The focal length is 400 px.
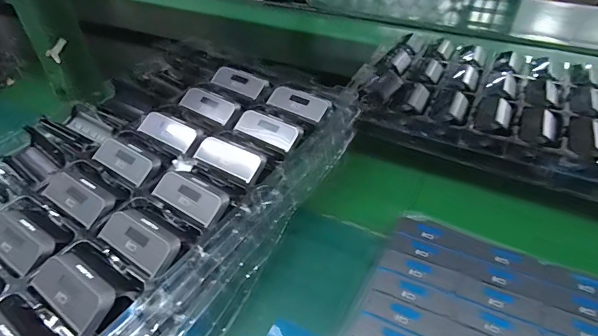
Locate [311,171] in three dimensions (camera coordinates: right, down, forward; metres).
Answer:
(0.013, 0.003, 0.424)

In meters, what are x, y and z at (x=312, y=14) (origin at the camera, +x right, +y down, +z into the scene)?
(0.036, -0.407, 1.050)

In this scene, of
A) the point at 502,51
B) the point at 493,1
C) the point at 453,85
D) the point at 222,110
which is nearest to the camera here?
the point at 222,110

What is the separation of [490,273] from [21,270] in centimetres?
41.9

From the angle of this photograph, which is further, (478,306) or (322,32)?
(322,32)

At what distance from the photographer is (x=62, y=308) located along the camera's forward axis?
0.287m

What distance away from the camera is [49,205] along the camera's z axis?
369 millimetres

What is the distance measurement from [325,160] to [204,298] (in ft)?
0.638

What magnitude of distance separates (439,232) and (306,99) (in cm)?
21.2

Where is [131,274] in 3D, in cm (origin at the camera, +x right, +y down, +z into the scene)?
(-13.3, 8.5, 31.4)

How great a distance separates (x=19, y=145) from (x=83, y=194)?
13.8cm

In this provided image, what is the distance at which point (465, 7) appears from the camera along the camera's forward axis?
4.188ft

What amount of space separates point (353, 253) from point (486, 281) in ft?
0.434

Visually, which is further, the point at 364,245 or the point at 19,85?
the point at 19,85

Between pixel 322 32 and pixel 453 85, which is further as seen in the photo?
pixel 322 32

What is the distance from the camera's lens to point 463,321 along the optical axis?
35.9 centimetres

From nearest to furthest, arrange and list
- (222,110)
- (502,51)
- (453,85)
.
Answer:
(222,110) → (453,85) → (502,51)

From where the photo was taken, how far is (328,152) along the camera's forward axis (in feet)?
1.463

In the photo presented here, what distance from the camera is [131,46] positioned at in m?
0.868

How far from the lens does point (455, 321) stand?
1.179 feet

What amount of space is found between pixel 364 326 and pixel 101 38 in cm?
77.4

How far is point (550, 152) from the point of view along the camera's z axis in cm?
51.5

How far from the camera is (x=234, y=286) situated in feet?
1.244
